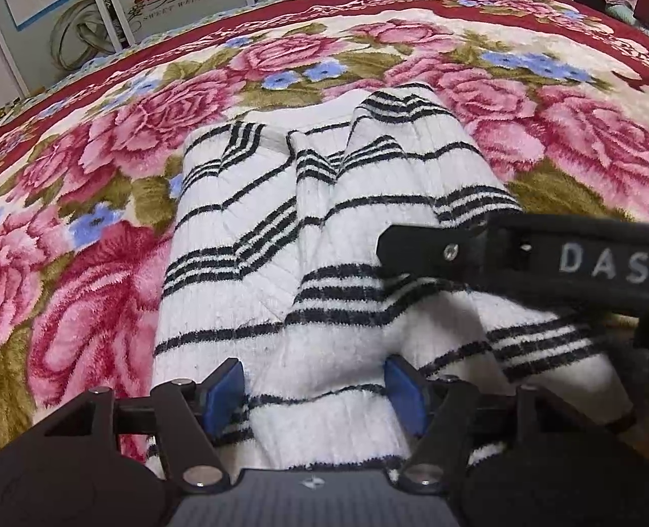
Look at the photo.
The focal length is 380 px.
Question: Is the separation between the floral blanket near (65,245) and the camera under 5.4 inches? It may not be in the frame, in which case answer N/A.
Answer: no

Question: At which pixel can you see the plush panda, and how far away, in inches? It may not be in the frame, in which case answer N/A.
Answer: N/A

